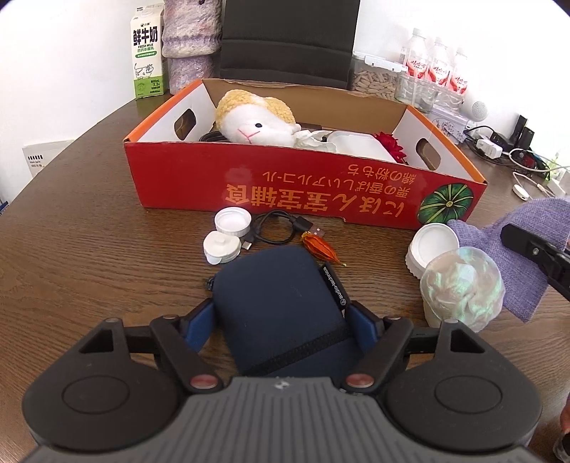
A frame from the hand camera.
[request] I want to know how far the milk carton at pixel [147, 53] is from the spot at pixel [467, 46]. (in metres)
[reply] ~0.764 m
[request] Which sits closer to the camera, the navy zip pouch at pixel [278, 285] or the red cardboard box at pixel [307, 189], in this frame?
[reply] the navy zip pouch
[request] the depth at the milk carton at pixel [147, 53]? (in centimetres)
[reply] ~42.5 cm
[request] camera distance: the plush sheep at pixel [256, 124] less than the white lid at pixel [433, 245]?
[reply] nope
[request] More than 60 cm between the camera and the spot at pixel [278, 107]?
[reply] nope
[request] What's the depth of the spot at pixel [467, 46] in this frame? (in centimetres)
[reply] ~40.7 cm
